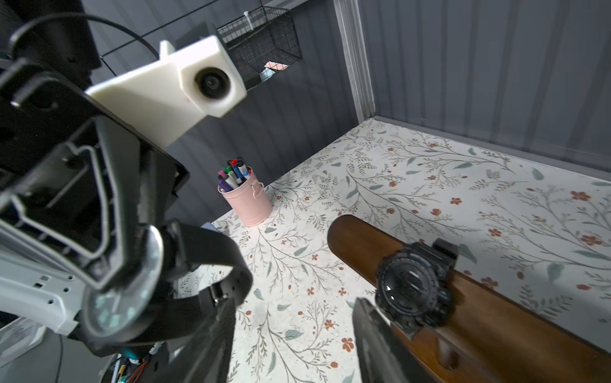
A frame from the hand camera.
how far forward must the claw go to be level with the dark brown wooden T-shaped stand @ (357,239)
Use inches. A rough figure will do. 5 inches or so.
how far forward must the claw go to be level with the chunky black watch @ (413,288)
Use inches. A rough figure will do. 2 inches or so.
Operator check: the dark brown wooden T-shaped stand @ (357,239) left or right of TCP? Right.
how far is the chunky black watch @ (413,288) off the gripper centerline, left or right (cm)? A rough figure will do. Roughly 9 centimeters to the right.
